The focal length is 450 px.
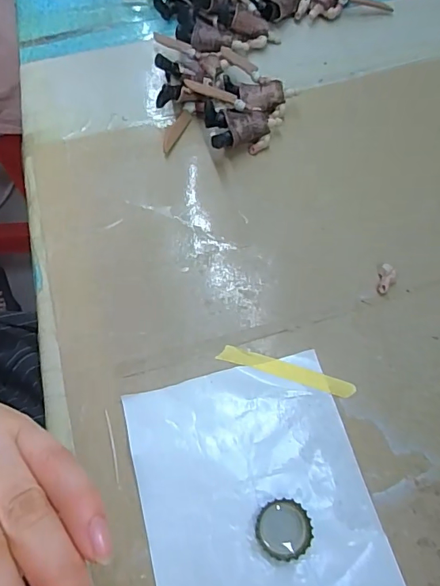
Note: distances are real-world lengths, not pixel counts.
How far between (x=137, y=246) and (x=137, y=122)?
0.117 metres

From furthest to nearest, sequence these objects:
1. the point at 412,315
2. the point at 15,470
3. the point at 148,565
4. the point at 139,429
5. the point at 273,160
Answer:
the point at 273,160, the point at 412,315, the point at 139,429, the point at 148,565, the point at 15,470

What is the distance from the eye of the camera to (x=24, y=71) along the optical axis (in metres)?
0.391

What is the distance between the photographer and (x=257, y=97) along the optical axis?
346 millimetres

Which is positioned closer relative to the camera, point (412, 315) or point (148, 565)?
point (148, 565)

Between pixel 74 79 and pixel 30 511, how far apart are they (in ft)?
1.172

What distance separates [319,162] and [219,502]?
0.246 meters

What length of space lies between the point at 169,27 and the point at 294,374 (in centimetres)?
33.9

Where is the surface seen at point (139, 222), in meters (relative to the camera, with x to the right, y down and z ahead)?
(-0.058, -0.050, 0.318)

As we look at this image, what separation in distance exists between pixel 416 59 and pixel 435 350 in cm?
26.2

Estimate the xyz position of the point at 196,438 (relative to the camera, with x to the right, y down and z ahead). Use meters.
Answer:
(-0.014, 0.083, 0.254)

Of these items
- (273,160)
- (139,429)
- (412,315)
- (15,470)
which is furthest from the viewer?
(273,160)

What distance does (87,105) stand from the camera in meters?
0.370

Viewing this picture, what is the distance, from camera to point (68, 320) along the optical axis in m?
0.290

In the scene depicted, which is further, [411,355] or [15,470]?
[411,355]

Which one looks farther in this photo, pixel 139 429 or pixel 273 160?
pixel 273 160

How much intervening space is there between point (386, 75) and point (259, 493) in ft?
1.115

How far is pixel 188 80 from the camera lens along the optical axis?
0.340m

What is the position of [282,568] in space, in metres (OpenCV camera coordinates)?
(0.032, 0.140, 0.227)

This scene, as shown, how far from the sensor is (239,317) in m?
0.286

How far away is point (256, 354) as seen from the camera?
0.275 metres

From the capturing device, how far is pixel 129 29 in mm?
413

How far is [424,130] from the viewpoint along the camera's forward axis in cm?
34.8
